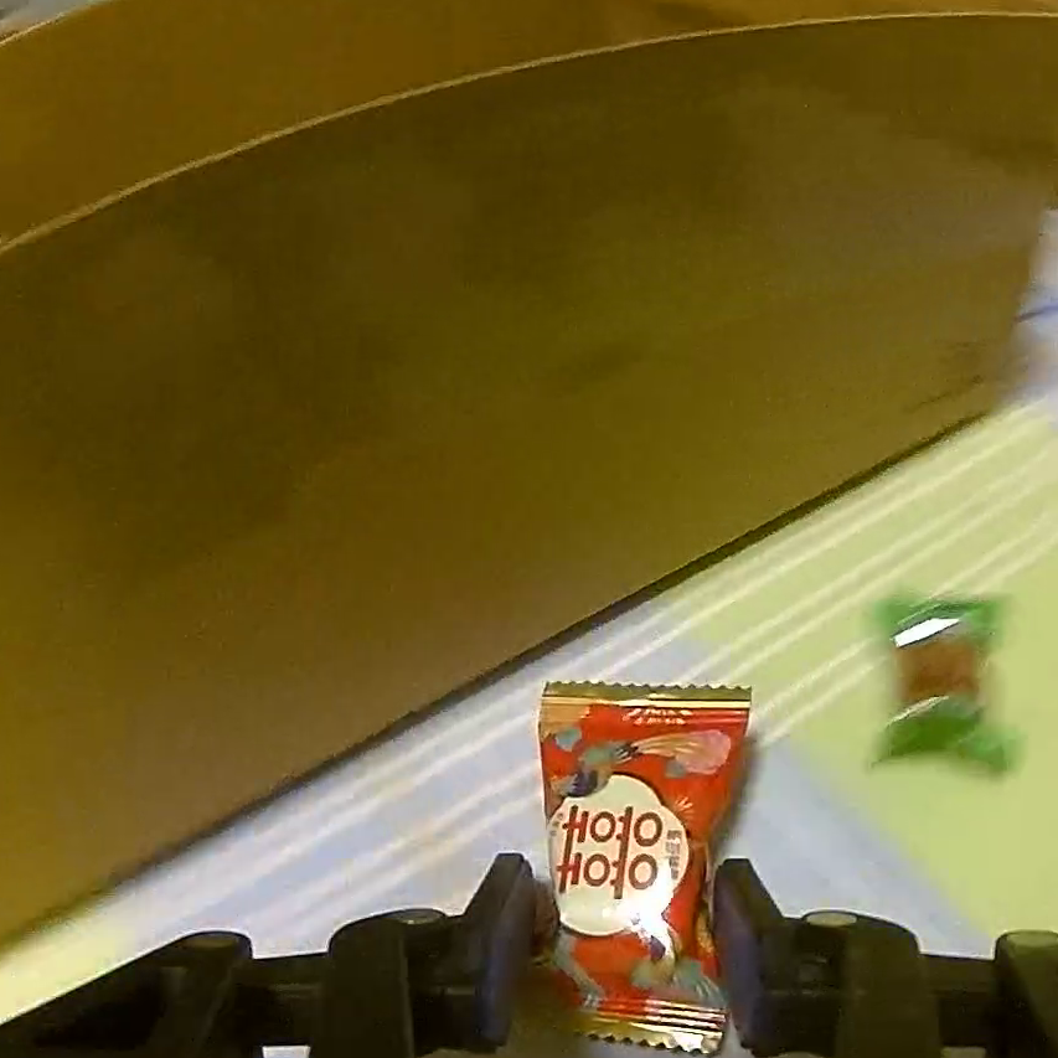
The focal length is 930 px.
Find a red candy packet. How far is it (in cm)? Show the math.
Location: (640, 764)
Edge pixels: (619, 1039), (647, 685)
Size in pixels = √((647 − 619)² + (1039 − 685)²) = 355 px
Physical size ≈ 6.4 cm
Distance = focal length × physical size / size in pixels = 930 × 6.4 / 355 = 16.8 cm
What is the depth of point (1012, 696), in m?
0.202
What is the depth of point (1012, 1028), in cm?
8.3
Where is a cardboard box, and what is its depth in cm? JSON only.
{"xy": [82, 535], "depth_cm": 11.7}
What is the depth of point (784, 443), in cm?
21.0
